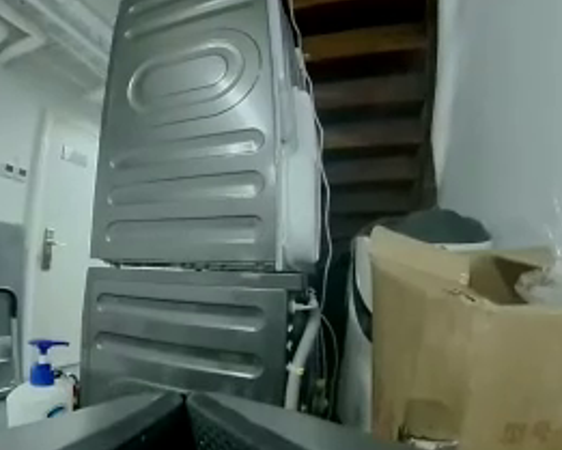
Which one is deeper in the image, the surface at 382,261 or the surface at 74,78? The surface at 74,78.
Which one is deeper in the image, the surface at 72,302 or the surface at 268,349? The surface at 72,302.
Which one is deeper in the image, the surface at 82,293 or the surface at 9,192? The surface at 82,293.
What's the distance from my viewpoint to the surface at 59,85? 2.11 meters.
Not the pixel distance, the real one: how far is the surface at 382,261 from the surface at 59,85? 2.69 meters.
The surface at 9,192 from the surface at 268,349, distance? 2.11 meters.
